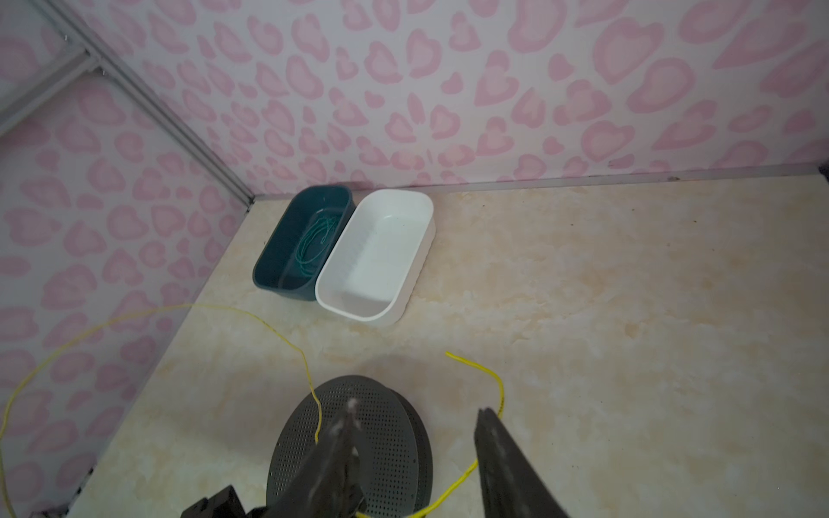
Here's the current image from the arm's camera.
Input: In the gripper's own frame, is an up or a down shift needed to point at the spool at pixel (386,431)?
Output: It's down in the gripper's frame.
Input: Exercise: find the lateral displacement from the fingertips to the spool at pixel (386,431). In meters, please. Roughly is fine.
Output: Looks like 0.03 m to the left.
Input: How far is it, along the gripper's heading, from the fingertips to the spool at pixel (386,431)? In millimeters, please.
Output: I'd say 164 mm.
